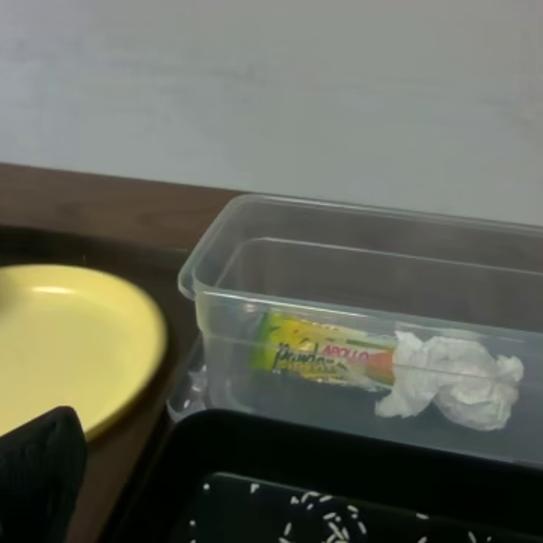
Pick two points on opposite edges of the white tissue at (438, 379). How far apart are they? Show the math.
Real size ≈ 6.5 cm
Opposite edges: (394, 374), (516, 390)
Size in pixels = √((516 − 394)² + (390 − 374)²) = 123 px
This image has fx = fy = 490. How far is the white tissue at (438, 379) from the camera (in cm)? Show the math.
Depth = focal length × real size ÷ size in pixels = 490 × 6.5 ÷ 123 = 25.9 cm
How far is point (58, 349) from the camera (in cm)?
34.3
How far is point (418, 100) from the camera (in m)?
0.551
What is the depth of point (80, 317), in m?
0.374
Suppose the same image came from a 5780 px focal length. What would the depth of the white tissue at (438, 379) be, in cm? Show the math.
Depth = focal length × real size ÷ size in pixels = 5780 × 6.5 ÷ 123 = 305.4 cm
